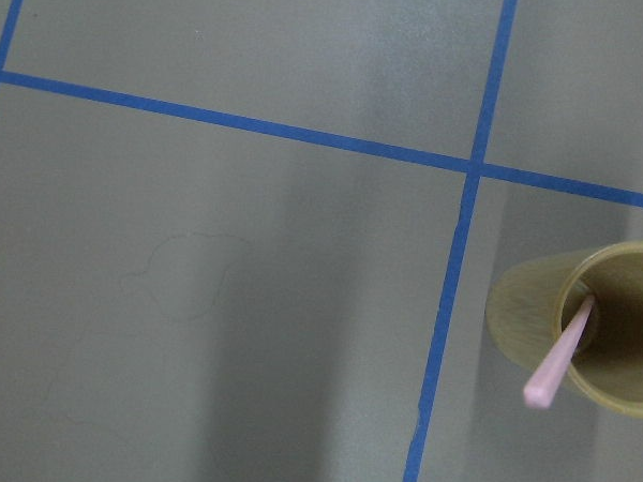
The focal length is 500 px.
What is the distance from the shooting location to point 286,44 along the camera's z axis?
1.280 ft

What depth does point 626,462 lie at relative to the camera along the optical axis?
0.347 metres

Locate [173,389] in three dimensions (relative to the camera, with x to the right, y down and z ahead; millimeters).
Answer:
(-113, 113, 377)

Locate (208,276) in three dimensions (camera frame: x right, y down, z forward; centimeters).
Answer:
(-8.7, 2.8, 38.1)

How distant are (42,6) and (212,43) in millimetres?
153

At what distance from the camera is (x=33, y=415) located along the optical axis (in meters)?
0.383

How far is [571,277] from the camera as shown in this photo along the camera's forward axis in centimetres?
23.7

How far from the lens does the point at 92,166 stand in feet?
1.298

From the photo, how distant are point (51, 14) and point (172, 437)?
0.359 metres

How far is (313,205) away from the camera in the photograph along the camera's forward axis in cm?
37.9

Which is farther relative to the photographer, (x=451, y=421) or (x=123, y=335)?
(x=123, y=335)

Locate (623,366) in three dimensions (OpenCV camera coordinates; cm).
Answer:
(17.4, 7.3, 28.8)

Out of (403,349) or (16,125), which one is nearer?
(403,349)

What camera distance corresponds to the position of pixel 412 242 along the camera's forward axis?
1.216 feet

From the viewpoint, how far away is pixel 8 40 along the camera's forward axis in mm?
412

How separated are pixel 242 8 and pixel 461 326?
301 millimetres

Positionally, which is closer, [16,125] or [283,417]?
[283,417]

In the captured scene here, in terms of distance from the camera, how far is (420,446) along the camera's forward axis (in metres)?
0.359

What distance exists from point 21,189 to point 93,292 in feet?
0.348

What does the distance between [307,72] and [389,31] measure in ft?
0.234

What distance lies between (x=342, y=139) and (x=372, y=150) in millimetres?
25
